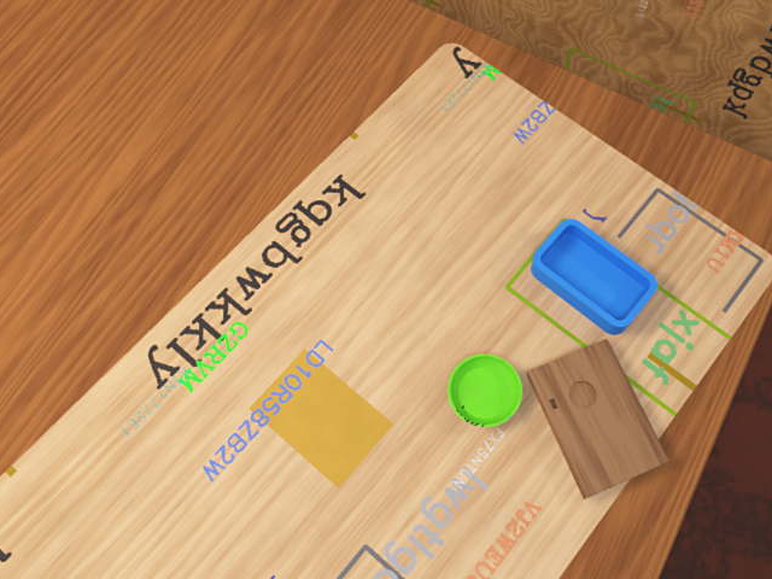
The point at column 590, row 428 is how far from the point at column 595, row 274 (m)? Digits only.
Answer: 0.133
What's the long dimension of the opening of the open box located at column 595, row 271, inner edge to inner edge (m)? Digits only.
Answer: 0.086
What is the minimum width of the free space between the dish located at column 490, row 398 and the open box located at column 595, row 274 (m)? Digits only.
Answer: 0.076
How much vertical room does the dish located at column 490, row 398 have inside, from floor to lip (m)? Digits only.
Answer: 0.009
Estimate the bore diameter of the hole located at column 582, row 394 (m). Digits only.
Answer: 0.022
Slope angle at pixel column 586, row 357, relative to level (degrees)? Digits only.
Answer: 0
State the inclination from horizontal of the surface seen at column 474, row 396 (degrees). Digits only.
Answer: 0
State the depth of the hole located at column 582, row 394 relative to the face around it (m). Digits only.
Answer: 0.004
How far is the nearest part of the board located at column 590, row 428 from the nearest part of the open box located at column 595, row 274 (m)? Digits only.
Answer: 0.009
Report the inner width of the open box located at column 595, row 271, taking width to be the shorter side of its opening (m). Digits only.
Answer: 0.046
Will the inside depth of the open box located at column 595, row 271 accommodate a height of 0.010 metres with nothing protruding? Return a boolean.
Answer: true
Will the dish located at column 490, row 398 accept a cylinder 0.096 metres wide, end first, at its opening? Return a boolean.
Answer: false
